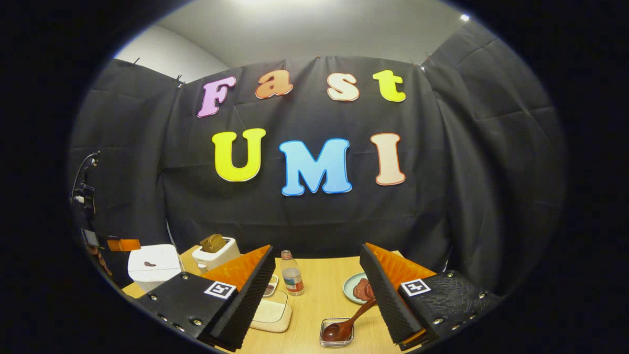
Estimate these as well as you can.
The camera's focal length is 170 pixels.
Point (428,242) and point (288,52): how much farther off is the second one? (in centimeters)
67
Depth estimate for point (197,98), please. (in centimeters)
77
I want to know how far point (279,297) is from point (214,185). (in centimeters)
70
